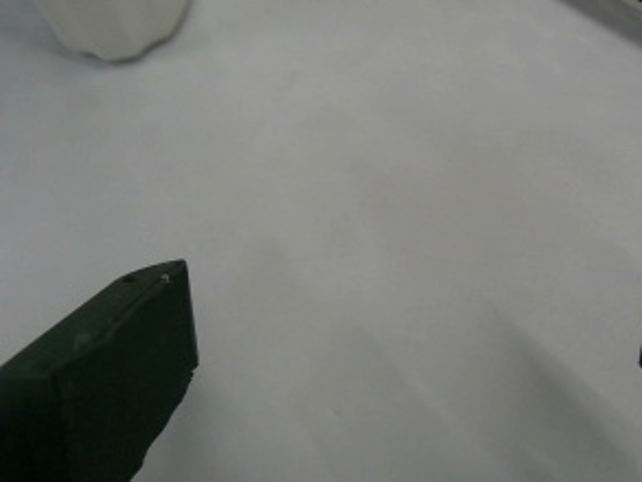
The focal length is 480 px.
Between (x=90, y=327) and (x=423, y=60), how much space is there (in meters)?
0.151

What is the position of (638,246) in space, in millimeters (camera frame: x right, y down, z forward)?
(93, 2, 129)

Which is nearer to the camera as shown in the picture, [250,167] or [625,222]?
[625,222]

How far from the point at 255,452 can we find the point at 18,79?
6.56 inches

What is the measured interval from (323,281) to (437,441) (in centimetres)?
5.2

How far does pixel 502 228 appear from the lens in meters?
0.138

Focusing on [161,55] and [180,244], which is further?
[161,55]

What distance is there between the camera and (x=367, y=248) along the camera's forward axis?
14.0 centimetres

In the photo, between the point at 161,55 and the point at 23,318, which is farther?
the point at 161,55

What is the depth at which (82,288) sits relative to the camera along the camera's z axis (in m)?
0.144

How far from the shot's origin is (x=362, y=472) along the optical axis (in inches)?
4.35

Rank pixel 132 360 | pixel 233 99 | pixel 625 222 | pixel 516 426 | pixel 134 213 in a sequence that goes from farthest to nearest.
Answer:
pixel 233 99 → pixel 134 213 → pixel 625 222 → pixel 516 426 → pixel 132 360

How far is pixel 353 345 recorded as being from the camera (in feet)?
0.413

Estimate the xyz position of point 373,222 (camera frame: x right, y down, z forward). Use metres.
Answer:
(0.016, -0.006, 0.144)

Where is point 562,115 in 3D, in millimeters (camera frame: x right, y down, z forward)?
(83, -44, 156)

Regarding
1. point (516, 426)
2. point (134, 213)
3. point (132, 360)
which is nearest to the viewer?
point (132, 360)

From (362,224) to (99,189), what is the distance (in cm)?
8.6

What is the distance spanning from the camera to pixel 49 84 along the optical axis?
190 mm

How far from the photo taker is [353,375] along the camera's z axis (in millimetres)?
122

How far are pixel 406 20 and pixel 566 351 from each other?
14.0 cm

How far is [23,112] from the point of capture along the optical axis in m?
0.184

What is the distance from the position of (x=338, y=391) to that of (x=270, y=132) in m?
0.090

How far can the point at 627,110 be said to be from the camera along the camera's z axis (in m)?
0.154
